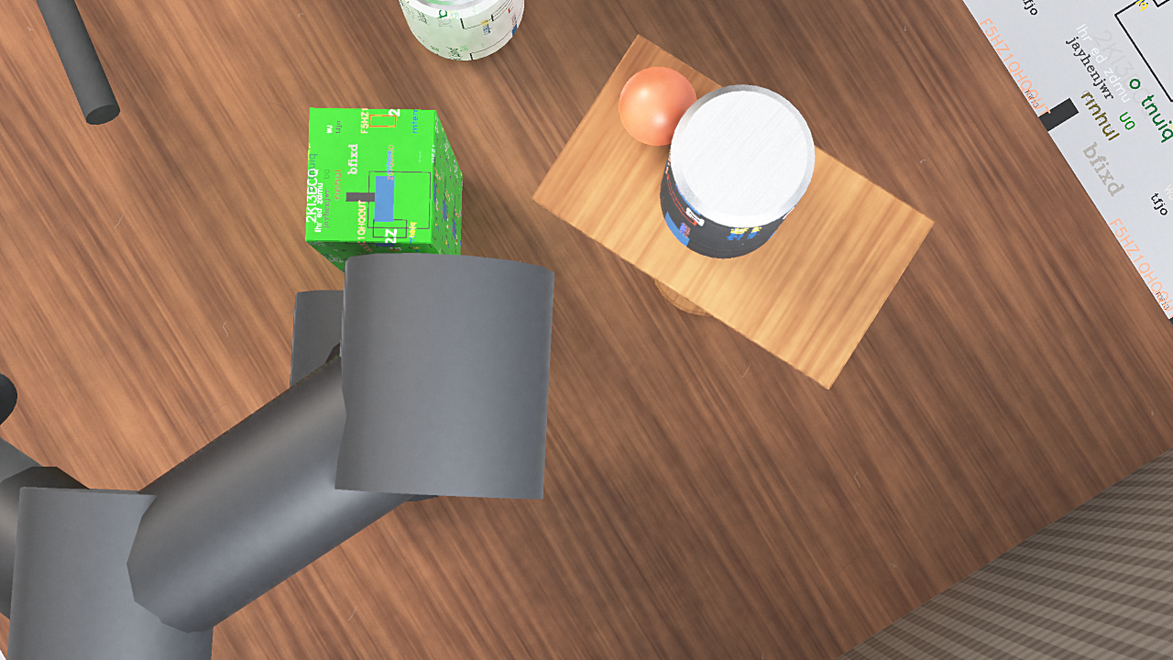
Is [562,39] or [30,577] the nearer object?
[30,577]

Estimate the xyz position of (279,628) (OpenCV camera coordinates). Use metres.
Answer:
(-0.195, 0.190, 1.084)

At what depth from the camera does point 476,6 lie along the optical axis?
1.01 m

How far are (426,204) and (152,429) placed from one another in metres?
0.30

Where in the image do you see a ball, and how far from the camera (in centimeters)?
(655, 104), 86.1 centimeters

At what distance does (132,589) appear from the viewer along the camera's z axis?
755mm

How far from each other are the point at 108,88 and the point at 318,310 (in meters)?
0.26

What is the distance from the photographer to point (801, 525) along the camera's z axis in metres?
1.09

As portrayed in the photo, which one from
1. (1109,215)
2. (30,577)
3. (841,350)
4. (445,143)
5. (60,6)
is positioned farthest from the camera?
(1109,215)

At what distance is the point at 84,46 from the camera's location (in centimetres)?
105.0

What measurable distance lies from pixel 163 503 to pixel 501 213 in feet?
1.33

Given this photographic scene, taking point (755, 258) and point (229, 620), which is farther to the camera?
point (229, 620)

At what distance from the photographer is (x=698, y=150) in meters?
0.78

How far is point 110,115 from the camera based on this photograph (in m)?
1.05

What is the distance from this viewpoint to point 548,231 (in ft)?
3.63

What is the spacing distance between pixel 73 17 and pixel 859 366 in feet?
1.77

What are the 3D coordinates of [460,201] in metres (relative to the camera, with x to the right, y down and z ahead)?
(-0.081, -0.083, 1.095)

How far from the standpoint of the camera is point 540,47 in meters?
1.12

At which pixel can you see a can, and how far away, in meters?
[735, 170], 0.775 meters
